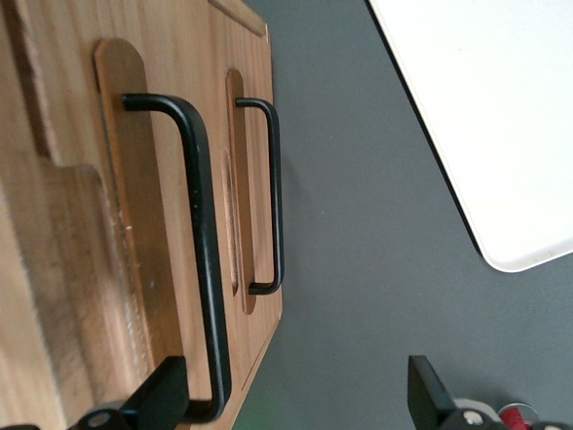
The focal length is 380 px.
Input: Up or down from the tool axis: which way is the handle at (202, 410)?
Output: Down.
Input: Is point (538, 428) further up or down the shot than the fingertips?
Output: Down.
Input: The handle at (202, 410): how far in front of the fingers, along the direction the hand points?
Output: Roughly 3.7 cm.
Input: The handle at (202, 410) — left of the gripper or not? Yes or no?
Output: Yes
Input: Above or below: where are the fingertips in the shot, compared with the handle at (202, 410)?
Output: Above.
